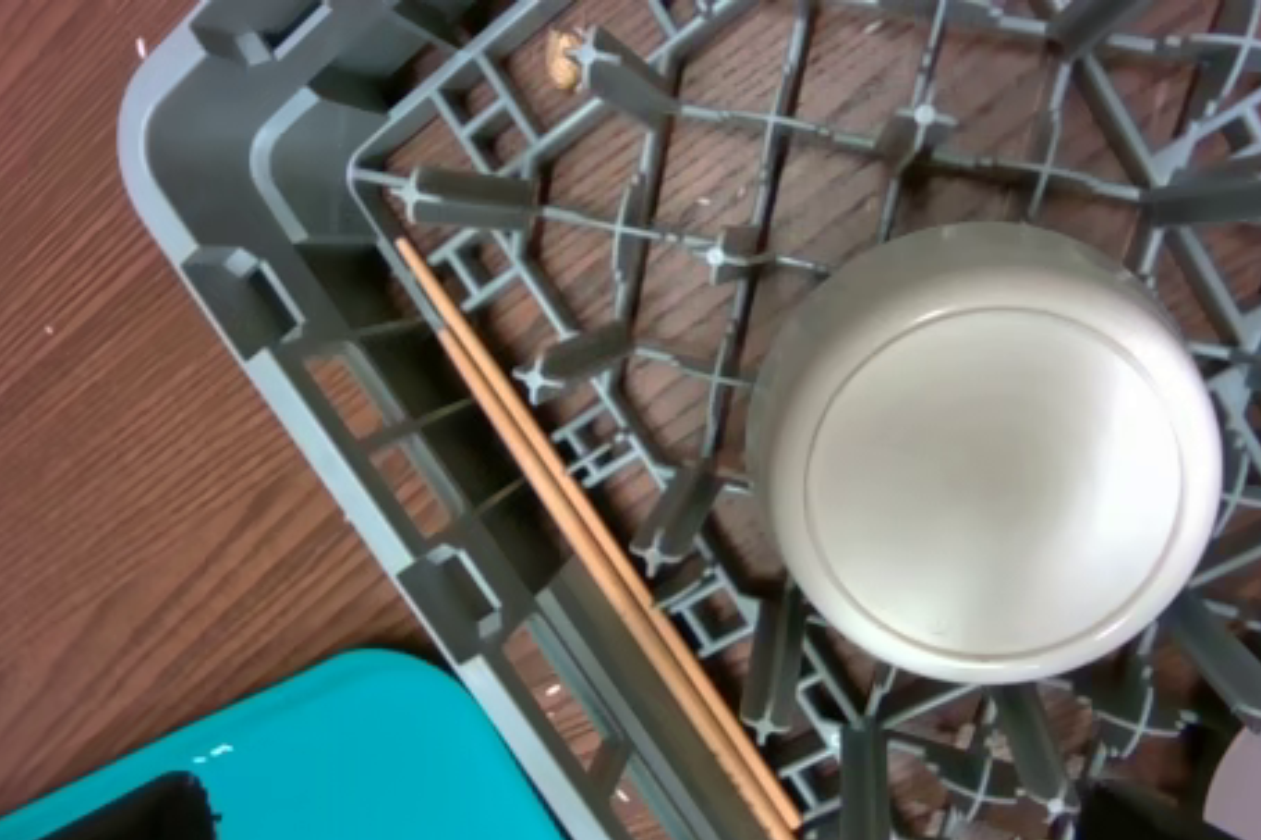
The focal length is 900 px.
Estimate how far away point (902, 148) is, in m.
0.26
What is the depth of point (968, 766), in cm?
29.3
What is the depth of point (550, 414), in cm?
31.0
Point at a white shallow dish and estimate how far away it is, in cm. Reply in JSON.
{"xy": [985, 442], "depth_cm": 19.8}
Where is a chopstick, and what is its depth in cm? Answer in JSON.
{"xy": [566, 500], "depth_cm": 30.4}
